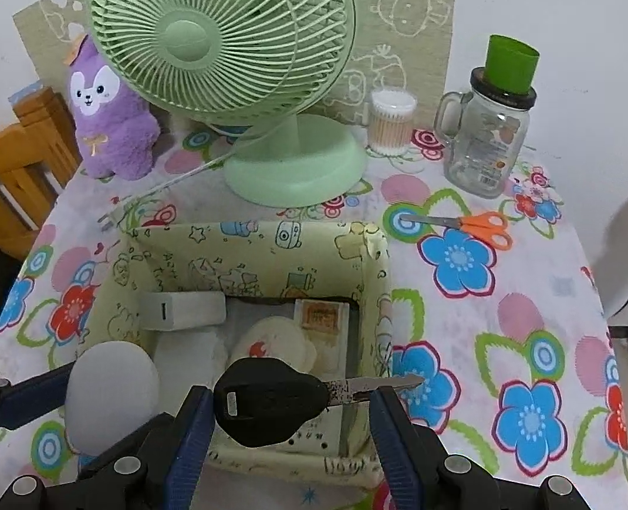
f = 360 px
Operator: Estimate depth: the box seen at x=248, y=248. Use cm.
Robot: 25.7 centimeters
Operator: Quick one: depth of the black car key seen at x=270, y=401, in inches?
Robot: 4.4 inches
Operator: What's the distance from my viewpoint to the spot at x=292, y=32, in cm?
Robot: 20.3 centimeters
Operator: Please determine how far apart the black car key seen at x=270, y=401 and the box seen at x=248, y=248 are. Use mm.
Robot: 158 millimeters
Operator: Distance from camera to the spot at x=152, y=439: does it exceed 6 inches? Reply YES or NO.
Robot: NO
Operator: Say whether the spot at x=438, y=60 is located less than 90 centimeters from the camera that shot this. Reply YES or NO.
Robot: YES
